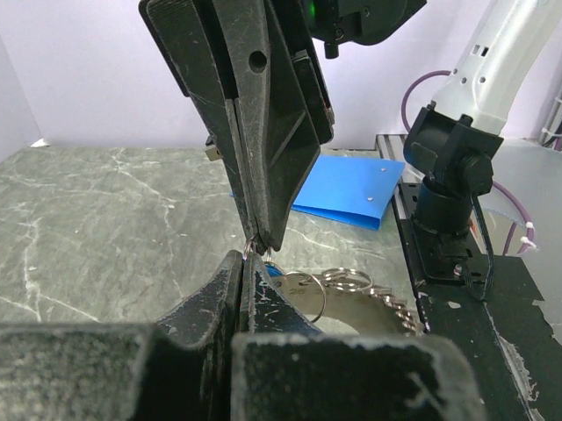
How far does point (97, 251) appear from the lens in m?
0.474

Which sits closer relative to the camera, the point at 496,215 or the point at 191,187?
the point at 496,215

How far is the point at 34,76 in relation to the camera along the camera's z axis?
72.6 cm

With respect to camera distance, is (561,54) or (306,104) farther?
(561,54)

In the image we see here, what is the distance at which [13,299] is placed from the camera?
0.406m

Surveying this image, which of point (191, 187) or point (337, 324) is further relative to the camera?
point (191, 187)

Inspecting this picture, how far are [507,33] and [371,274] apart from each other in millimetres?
267

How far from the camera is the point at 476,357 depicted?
34.2 centimetres

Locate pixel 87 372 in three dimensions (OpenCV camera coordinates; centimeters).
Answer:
(-1.6, 1.3, 3.0)

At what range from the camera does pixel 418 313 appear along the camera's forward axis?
385 millimetres

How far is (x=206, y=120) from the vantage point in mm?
168

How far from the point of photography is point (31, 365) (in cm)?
3.0

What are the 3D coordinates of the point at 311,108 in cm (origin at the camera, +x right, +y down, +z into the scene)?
(1.6, -5.4, 20.1)

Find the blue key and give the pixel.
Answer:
(274, 271)

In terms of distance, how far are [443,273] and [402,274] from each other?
42 millimetres

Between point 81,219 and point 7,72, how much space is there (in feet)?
1.347

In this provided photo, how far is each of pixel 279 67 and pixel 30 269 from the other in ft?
1.421

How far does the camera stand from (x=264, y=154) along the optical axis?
162mm
